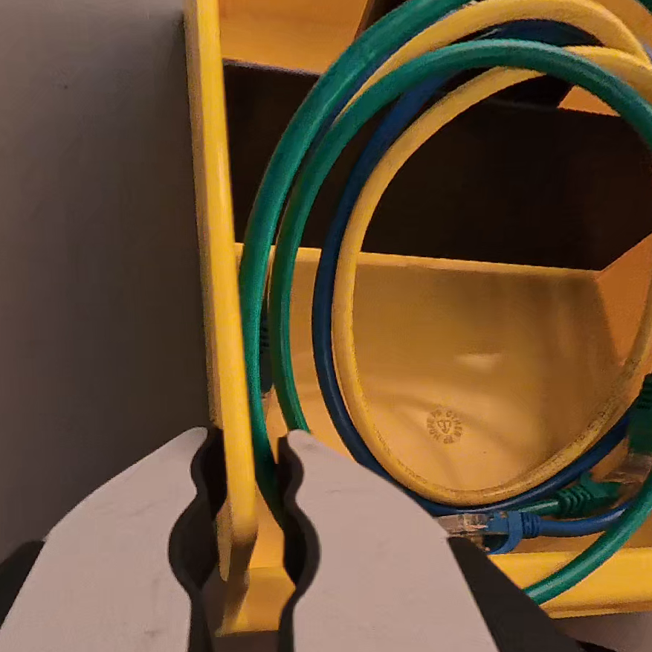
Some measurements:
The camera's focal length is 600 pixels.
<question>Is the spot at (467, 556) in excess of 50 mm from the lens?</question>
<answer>yes</answer>
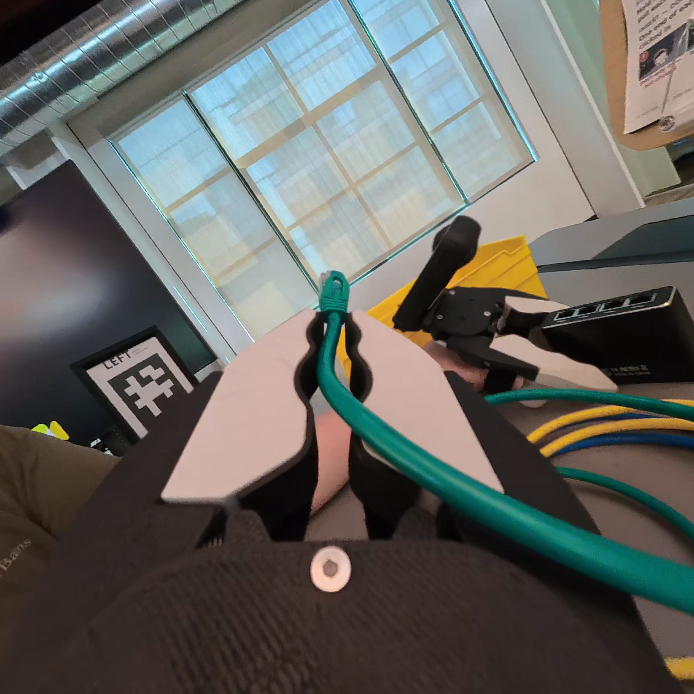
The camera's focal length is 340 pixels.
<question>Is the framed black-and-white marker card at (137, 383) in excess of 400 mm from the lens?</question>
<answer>yes</answer>
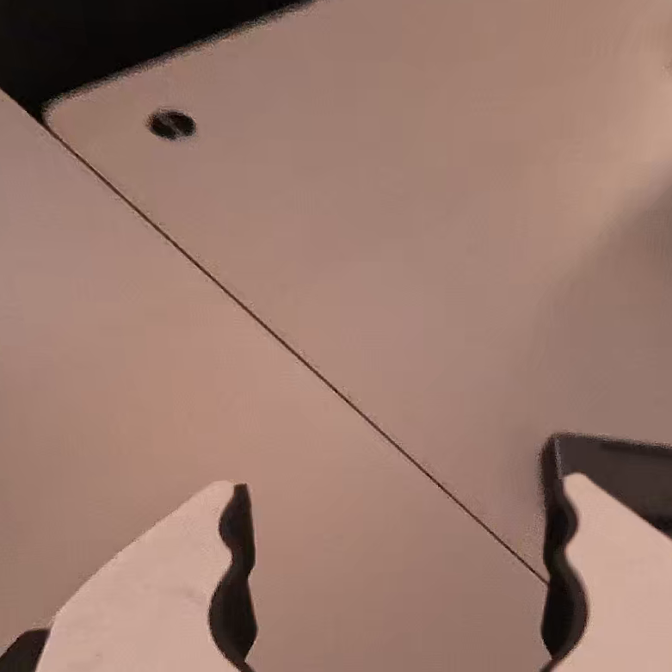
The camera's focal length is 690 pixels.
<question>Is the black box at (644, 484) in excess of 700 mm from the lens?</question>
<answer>no</answer>
